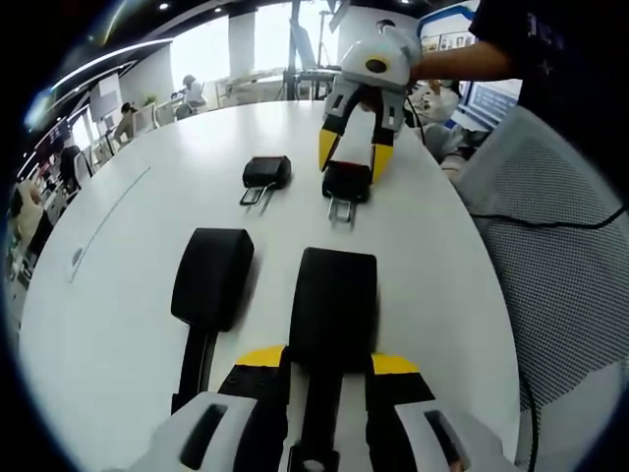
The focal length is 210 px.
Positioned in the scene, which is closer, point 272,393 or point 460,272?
point 272,393

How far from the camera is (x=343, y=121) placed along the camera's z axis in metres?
0.209

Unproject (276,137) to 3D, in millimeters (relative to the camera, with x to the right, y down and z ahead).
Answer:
(-86, -208, 328)

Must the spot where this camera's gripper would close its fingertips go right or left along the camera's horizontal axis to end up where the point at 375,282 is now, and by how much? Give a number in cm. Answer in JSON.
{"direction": "right", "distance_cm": 2.8}

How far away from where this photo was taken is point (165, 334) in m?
0.120

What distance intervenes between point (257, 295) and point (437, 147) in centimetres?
99.5

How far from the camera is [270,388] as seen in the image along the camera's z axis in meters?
0.069

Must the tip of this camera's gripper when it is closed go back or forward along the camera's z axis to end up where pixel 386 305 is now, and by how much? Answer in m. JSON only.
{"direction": "forward", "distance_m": 0.032}

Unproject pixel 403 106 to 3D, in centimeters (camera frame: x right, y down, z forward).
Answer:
(9.7, -17.8, 19.5)

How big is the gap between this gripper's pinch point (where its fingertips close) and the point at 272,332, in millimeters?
42

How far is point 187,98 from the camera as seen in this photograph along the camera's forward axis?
1.826 m

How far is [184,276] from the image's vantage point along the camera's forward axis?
122mm

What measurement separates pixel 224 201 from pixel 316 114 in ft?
1.181

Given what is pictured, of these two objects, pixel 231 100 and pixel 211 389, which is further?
pixel 231 100

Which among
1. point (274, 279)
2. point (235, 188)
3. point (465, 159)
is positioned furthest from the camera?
point (465, 159)

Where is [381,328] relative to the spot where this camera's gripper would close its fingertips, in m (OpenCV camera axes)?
(0.037, -0.004, 0.021)

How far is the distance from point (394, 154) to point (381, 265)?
0.225 m

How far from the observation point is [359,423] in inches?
3.79

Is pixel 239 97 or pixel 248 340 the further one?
pixel 239 97

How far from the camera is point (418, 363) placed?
0.120m

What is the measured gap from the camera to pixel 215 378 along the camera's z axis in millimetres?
108

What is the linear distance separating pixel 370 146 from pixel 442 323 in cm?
29.5

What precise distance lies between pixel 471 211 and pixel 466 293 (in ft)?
0.467

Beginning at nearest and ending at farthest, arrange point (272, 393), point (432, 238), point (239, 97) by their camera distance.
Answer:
point (272, 393), point (432, 238), point (239, 97)

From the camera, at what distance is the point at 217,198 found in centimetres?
21.8

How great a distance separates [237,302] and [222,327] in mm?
25

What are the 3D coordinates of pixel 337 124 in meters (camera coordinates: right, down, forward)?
(0.015, -0.148, 0.208)
